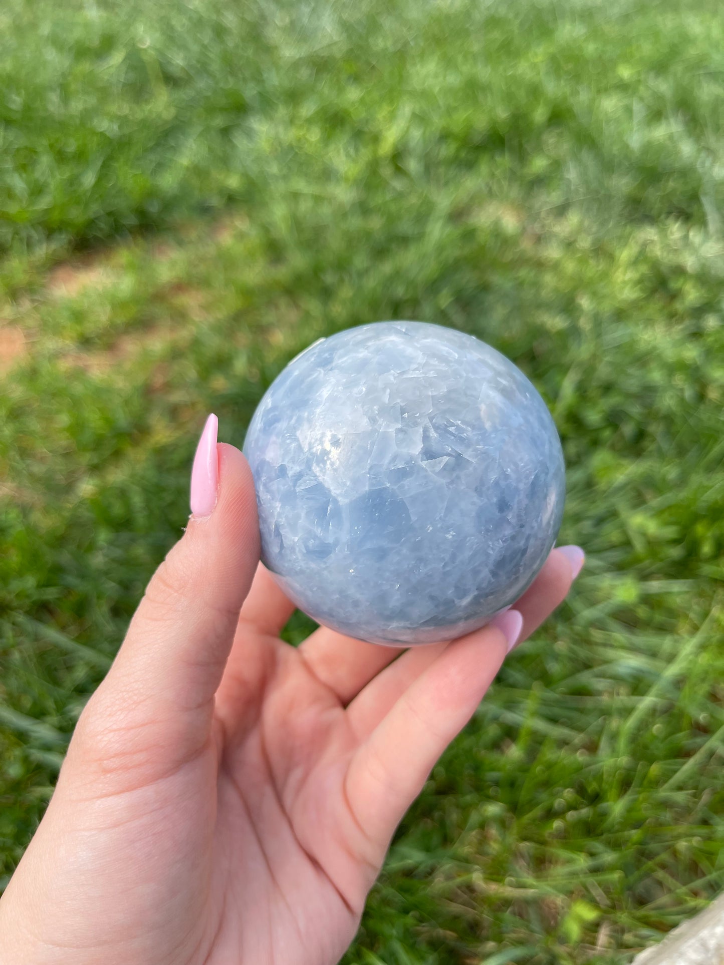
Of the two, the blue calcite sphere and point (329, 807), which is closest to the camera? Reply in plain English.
The blue calcite sphere is in front.
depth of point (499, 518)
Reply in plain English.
Somewhere near 20 centimetres.
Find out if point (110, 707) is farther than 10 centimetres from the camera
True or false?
True
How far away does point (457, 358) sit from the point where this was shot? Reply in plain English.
I'd estimate 21 centimetres.
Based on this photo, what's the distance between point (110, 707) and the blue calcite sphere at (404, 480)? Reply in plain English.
It's about 7 centimetres.
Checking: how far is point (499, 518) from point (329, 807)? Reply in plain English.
That's roughly 9 centimetres.
